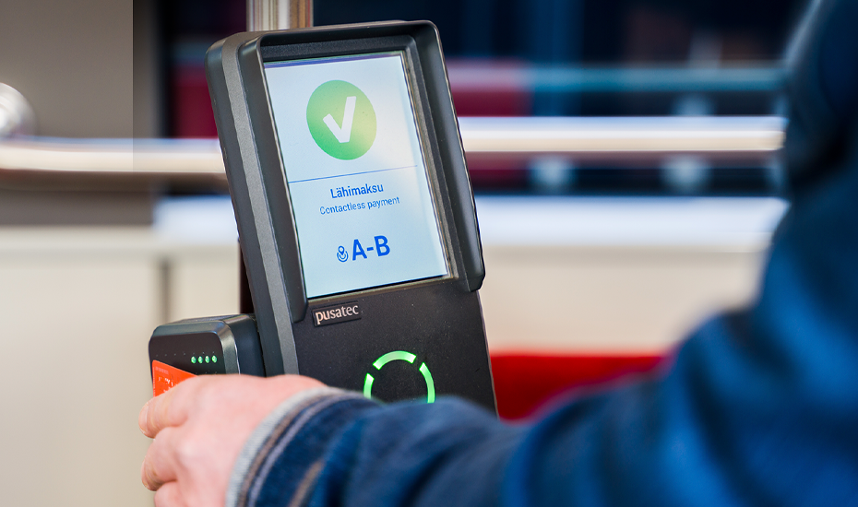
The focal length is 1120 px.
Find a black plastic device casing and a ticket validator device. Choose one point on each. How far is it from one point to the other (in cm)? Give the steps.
Black plastic device casing: at (275, 234), depth ≈ 71.0 cm
Ticket validator device: at (349, 213), depth ≈ 74.7 cm
Gap in the image plane ≈ 4.7 cm
Depth gap = 74.7 − 71.0 = 3.7 cm
Total distance = √(gap in the image plane² + depth gap²) = √(4.7² + 3.7²) = 6.0 cm
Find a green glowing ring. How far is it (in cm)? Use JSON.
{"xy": [400, 358], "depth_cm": 74.9}
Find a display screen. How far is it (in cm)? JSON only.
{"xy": [355, 171], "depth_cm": 75.2}
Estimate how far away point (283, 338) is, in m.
0.704
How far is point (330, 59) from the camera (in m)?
0.751
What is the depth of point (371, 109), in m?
0.764
